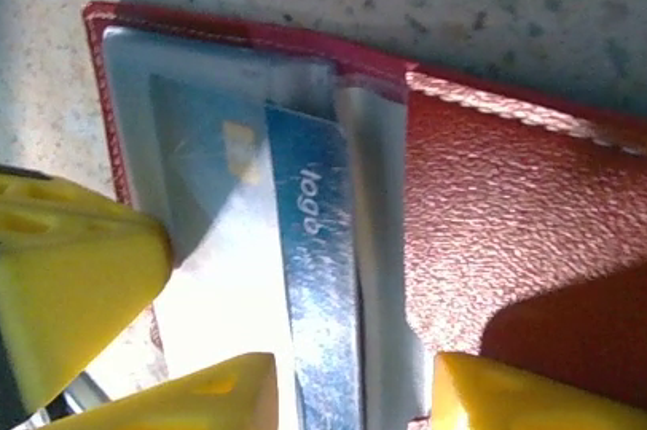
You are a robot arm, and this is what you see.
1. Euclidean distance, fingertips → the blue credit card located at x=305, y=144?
37mm
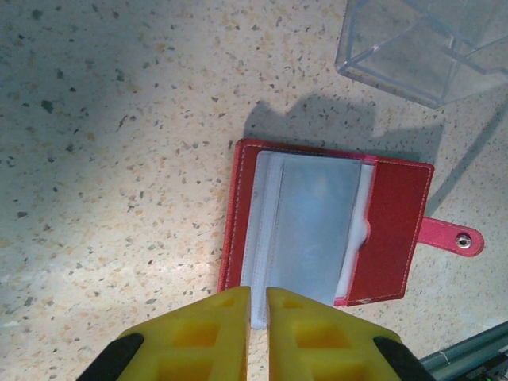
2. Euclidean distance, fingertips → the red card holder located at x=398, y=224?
159mm
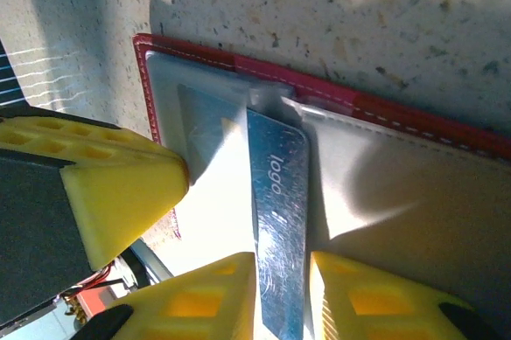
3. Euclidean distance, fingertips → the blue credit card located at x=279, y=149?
34mm
